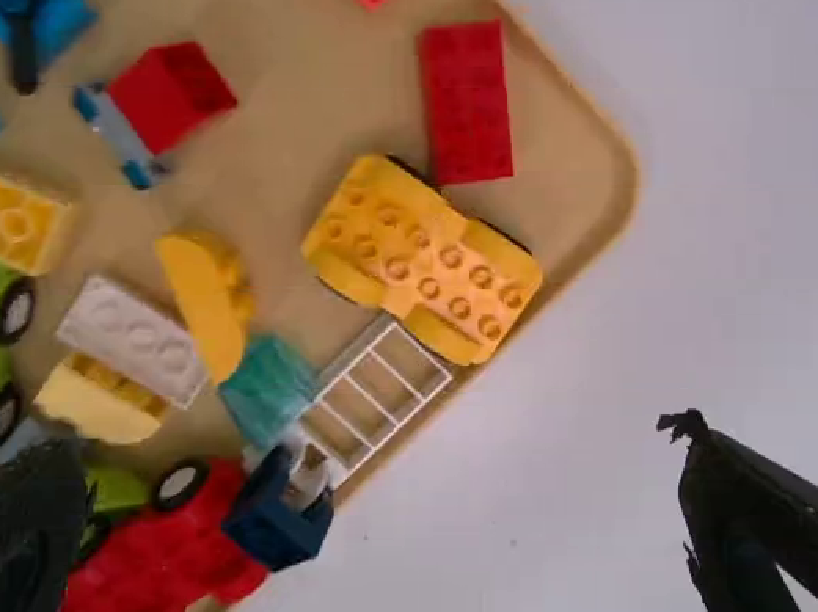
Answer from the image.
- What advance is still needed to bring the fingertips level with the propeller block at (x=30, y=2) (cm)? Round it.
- 18 centimetres
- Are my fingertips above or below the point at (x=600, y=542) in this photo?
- above
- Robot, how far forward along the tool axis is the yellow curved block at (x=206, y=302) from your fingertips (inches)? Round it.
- 6 inches
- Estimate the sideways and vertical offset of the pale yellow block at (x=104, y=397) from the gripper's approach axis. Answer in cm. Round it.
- left by 11 centimetres, down by 9 centimetres
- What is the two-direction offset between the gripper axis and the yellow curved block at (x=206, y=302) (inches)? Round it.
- left by 3 inches, down by 2 inches
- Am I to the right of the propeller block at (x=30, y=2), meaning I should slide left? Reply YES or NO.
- YES
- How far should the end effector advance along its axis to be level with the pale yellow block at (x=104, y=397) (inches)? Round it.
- 5 inches
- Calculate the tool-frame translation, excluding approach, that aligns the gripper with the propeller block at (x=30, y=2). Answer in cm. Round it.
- left by 13 centimetres, up by 5 centimetres
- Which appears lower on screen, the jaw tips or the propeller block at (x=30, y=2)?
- the jaw tips
